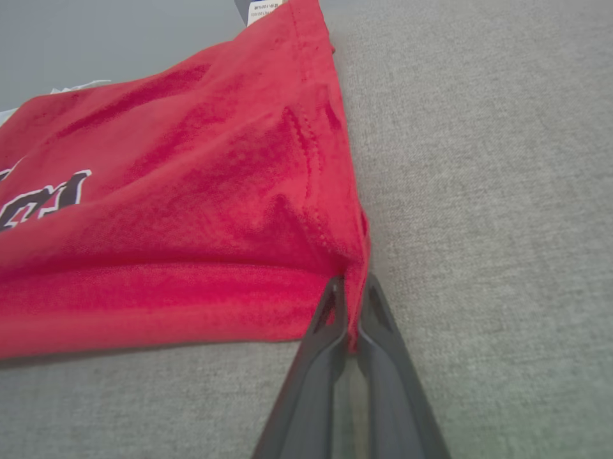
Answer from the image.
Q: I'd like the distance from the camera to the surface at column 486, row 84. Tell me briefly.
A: I'd say 137 millimetres.
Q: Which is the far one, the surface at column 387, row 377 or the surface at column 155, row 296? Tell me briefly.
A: It's the surface at column 155, row 296.
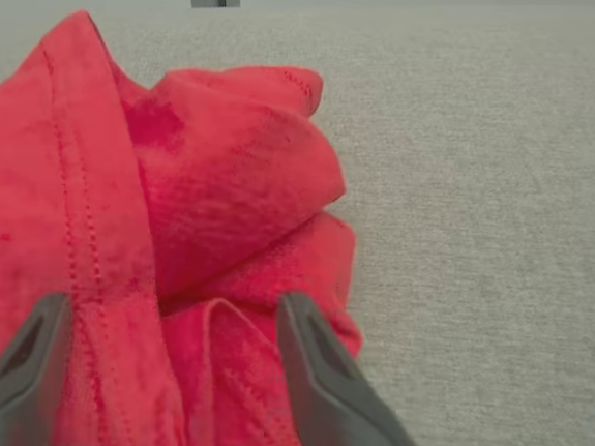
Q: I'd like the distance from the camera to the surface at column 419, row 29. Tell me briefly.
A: I'd say 344 millimetres.
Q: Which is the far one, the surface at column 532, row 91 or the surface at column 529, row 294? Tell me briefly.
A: It's the surface at column 532, row 91.
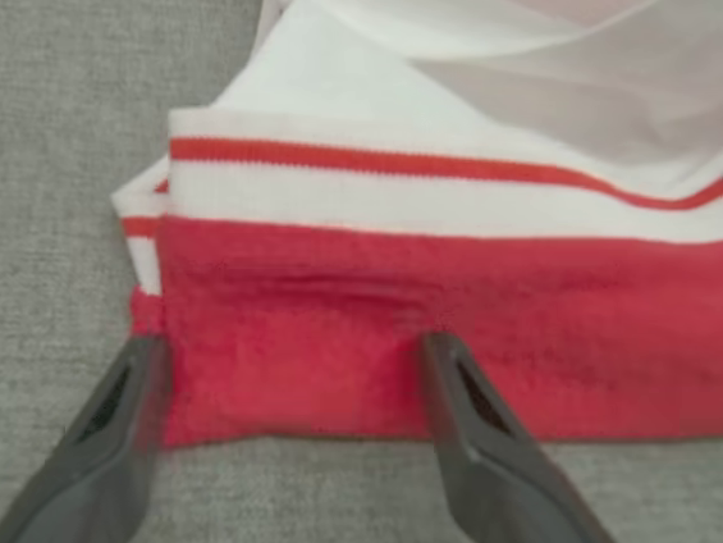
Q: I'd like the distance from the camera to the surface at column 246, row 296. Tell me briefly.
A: I'd say 104 millimetres.
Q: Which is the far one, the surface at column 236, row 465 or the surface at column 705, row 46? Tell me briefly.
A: It's the surface at column 705, row 46.
